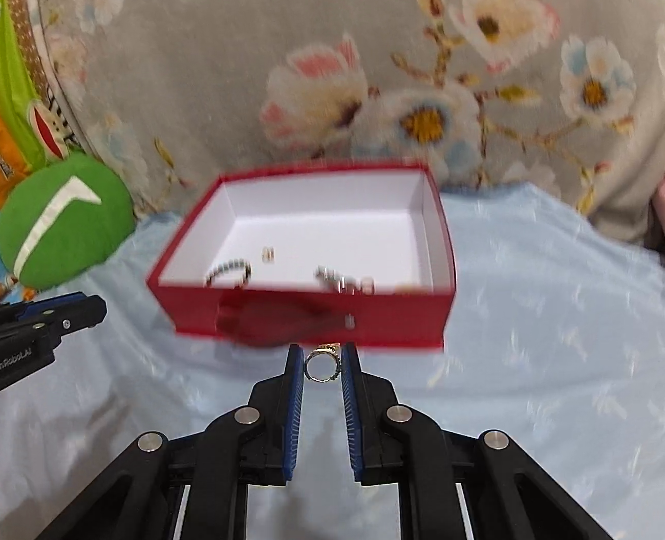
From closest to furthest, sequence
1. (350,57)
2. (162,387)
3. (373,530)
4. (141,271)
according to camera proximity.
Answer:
1. (373,530)
2. (162,387)
3. (350,57)
4. (141,271)

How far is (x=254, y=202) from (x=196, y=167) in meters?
0.162

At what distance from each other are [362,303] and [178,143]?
0.471 metres

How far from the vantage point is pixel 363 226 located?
47.6 centimetres

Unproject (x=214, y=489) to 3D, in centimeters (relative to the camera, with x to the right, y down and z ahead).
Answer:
(-2.3, 4.4, 4.9)

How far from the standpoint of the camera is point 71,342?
0.354 meters

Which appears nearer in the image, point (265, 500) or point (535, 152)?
point (265, 500)

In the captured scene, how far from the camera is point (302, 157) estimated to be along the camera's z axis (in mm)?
522

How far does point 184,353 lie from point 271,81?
403 mm

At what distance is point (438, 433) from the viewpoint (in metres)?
0.067

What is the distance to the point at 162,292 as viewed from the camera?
0.315 m

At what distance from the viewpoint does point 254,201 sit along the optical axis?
20.02 inches

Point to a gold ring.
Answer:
[322, 365]

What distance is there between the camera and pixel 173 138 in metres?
0.503

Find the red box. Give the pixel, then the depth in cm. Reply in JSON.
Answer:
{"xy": [312, 324], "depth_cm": 29.7}

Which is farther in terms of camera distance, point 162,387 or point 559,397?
point 162,387

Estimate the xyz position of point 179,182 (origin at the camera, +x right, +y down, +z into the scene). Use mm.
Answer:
(-310, -179, 579)

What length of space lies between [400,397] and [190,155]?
0.537 meters

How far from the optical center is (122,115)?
0.465 metres
